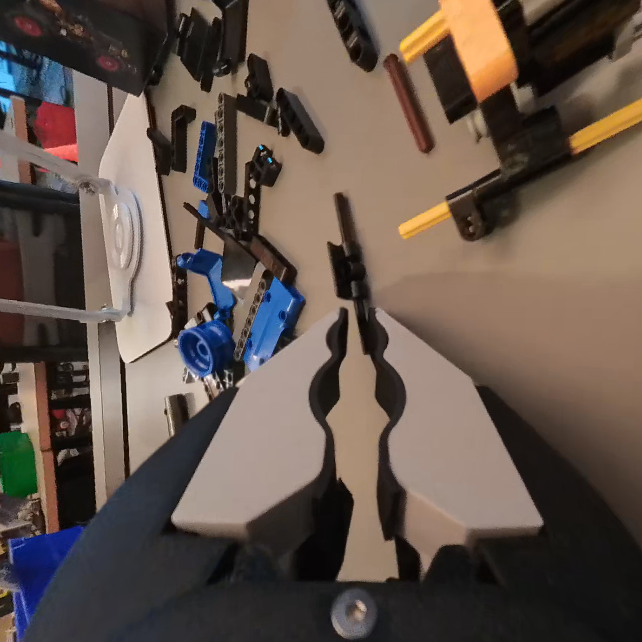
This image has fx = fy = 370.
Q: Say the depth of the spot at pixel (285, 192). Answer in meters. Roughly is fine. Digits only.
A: 0.20
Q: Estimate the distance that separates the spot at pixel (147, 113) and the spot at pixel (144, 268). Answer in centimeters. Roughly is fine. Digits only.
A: 13
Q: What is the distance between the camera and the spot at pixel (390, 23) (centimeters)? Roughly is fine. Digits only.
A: 15
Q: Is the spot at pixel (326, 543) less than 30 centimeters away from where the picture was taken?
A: Yes.
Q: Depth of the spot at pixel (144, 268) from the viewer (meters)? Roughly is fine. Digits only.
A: 0.36
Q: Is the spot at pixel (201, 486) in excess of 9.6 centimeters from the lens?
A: No.
